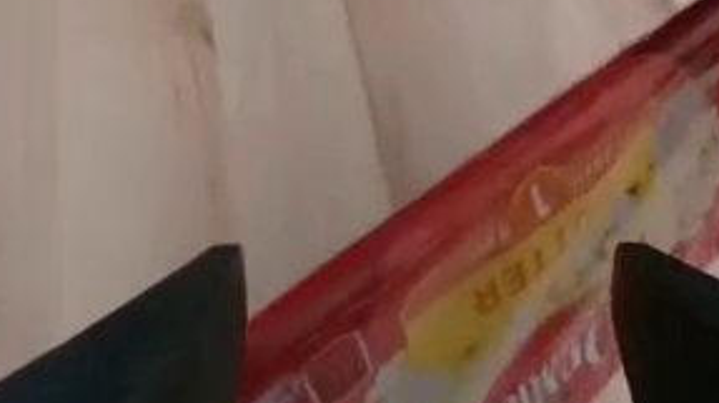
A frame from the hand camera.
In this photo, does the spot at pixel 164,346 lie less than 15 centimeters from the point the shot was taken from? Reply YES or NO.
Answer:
YES
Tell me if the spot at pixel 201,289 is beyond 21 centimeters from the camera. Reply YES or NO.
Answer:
NO
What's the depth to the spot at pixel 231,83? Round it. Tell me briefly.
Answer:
Its depth is about 24 centimeters.
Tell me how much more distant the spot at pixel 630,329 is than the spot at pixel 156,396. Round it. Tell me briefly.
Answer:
The spot at pixel 630,329 sits 3 centimeters further back.
